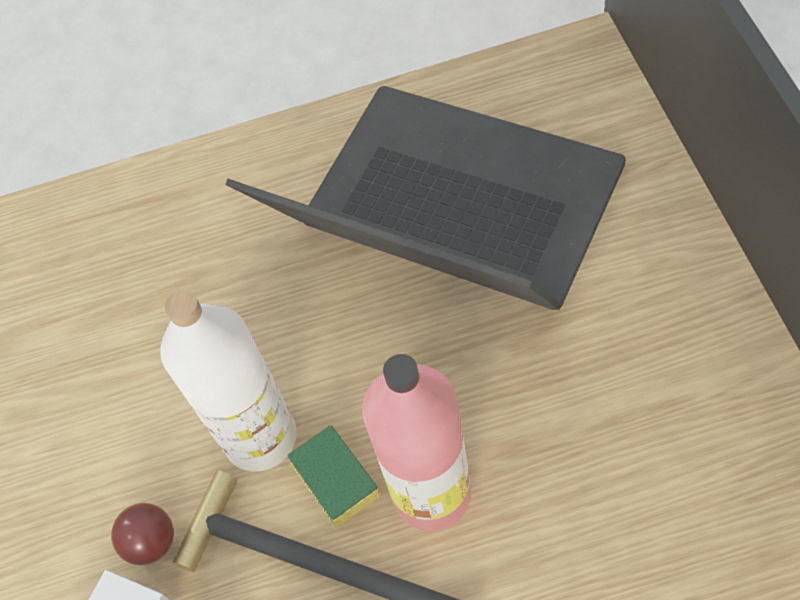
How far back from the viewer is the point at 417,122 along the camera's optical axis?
1.404 m

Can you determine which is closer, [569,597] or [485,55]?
[569,597]

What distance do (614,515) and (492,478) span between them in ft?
0.450

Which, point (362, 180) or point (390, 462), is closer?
point (390, 462)

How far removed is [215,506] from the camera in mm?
1151

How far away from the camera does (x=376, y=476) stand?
3.847 feet

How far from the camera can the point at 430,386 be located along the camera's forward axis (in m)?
0.919

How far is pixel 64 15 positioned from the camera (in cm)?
270.9

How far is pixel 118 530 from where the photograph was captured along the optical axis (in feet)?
3.639

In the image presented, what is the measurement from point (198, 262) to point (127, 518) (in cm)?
36.7

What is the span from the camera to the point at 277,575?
112.9 cm

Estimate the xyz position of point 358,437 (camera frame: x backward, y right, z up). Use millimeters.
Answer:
(-1199, -48, -158)

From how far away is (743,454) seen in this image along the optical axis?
1.138m

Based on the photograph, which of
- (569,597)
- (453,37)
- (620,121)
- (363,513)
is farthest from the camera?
(453,37)

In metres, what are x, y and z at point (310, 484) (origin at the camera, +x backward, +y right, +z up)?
(-1.144, -0.098, -0.202)

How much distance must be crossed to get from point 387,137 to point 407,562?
572mm

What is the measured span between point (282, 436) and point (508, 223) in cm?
39.3
